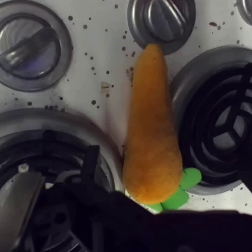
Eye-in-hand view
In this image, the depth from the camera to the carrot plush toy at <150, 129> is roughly 178 mm.
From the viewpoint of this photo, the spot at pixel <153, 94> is 178 mm away.
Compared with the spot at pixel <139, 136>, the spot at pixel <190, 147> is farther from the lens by 35 mm.
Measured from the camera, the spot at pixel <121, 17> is 179 mm away.
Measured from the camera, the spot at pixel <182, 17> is 190 mm away.
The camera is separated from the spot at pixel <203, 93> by 205 mm.
